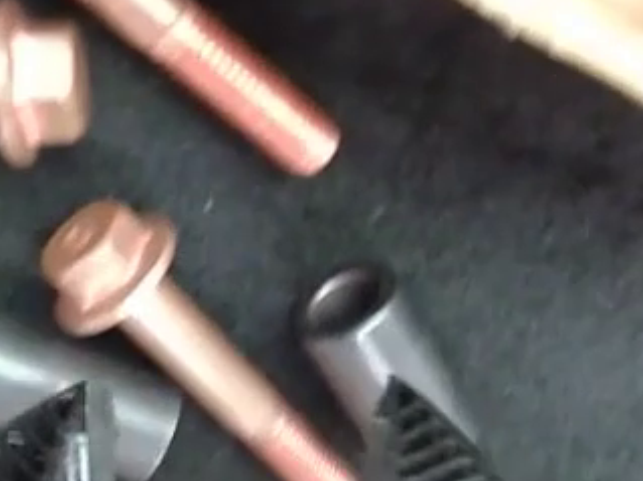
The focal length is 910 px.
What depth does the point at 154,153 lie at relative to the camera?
0.121m

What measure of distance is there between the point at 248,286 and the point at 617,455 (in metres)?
0.065

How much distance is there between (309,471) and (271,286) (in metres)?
0.033

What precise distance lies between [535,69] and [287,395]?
5.8 cm

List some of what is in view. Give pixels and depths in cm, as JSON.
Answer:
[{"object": "copper bolt", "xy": [182, 345], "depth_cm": 12.8}]

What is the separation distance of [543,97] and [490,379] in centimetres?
4.3

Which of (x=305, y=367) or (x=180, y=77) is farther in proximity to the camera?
(x=305, y=367)

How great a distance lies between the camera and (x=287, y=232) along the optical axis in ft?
0.420

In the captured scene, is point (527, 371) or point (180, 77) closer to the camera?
point (180, 77)

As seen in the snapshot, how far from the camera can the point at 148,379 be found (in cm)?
13.5

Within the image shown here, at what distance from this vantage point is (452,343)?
0.138 m

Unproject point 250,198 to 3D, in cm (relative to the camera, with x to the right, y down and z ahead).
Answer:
(-1.0, -0.6, 12.5)

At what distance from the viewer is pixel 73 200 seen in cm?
12.3

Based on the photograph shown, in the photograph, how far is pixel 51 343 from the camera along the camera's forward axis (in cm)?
12.8

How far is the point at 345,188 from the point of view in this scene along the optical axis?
0.126 m

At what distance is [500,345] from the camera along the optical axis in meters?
0.139

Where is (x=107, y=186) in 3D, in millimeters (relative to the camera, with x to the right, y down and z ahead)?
(-29, -8, 123)
